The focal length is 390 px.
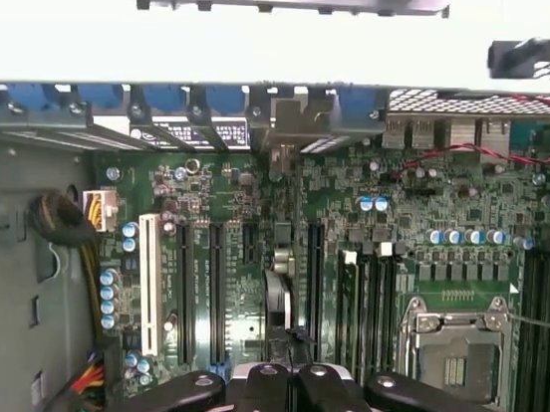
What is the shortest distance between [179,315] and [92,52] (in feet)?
0.613

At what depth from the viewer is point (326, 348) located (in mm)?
252

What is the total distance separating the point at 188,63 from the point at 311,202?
164 millimetres

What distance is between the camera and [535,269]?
25.7 centimetres

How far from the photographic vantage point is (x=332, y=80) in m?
0.096

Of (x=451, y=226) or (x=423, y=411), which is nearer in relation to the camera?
(x=423, y=411)

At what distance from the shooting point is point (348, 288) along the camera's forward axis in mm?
242

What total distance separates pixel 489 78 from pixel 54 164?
7.87 inches

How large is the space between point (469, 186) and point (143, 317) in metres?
0.221

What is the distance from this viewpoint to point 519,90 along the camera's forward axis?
0.327 ft

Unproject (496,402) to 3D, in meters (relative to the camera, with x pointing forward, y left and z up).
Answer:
(0.261, -0.150, -0.133)

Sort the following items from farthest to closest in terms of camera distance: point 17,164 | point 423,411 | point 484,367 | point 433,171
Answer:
1. point 484,367
2. point 433,171
3. point 17,164
4. point 423,411

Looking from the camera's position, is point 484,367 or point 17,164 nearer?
point 17,164

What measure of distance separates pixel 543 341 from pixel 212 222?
23.4 centimetres

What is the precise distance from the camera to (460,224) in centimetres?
25.4

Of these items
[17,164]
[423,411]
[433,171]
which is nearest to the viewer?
[423,411]

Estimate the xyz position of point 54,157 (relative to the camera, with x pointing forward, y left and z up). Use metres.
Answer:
(0.204, 0.116, 0.025)

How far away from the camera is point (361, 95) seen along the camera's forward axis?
12.4cm

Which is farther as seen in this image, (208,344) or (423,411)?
(208,344)

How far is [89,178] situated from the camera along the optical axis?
0.790 ft

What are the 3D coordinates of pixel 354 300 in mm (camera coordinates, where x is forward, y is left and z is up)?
(233, -47, -56)

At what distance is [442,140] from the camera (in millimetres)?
231

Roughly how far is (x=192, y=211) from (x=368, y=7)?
0.177 m
